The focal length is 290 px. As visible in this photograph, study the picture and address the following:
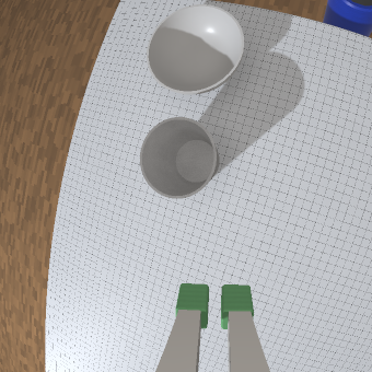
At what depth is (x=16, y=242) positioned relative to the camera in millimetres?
1555

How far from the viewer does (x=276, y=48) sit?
35.6 centimetres

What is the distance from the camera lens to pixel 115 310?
0.45 metres

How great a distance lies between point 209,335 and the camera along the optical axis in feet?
1.31

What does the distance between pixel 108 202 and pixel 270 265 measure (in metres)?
0.26

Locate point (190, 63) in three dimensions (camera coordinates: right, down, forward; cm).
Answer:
(0.3, -17.5, 39.2)

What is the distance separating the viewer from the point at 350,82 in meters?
0.33

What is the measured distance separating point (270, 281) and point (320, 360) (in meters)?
0.16

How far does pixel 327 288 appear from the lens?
0.34 metres

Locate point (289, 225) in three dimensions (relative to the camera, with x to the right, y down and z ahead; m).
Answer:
(0.135, 0.052, 0.360)

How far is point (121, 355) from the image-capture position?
1.490 feet

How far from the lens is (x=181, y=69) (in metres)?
0.40

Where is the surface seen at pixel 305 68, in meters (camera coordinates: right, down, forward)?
(0.158, -0.160, 0.345)

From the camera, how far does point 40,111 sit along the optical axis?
1455 millimetres
